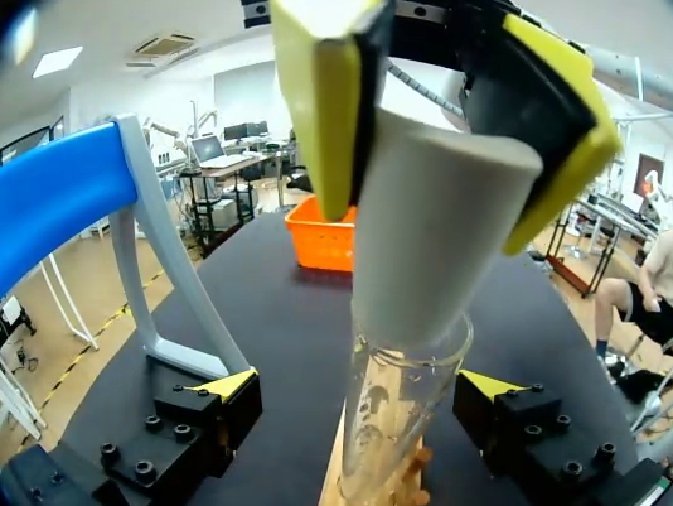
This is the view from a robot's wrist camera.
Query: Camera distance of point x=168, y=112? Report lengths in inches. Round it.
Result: 157 inches
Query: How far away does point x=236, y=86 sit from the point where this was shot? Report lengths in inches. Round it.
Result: 190 inches
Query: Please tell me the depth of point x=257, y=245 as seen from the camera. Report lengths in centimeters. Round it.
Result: 54 centimeters
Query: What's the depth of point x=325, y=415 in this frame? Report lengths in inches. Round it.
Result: 9 inches
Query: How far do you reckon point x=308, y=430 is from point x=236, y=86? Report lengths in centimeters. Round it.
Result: 646 centimeters
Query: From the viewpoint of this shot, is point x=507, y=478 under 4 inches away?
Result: No
